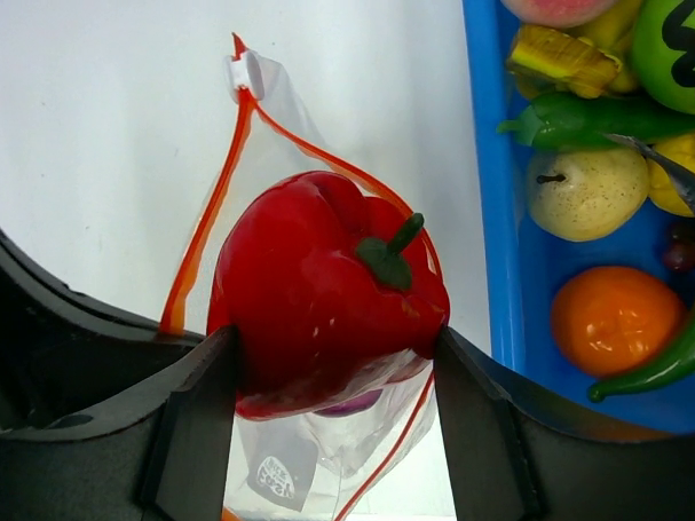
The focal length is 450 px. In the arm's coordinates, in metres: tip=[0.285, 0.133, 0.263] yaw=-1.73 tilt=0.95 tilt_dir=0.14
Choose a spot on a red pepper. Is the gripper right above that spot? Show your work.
Red pepper: pixel (306, 292)
Spot straight below the gripper: (338, 338)
Offset right in the picture ≈ 0.002 m
Offset up in the picture ≈ 0.014 m
Picture right, in the arm's axes = (cos(yaw), sin(yaw)) = (cos(-1.73), sin(-1.73)) = (-0.159, -0.987)
Picture up, in the arm's axes = (-sin(yaw), cos(yaw)) = (0.987, -0.159)
Move = offset right * picture right + offset up * picture up = 0.002 * (-0.159, -0.987) + 0.014 * (0.987, -0.159) = (0.013, -0.004) m
Goal = tip + move = (0.285, 0.133) + (0.013, -0.004) = (0.298, 0.129) m
Length of the move = sqrt(0.013^2 + (-0.004)^2) = 0.014 m
Lined up (within 0.02 m)? 0.014 < 0.02, so yes
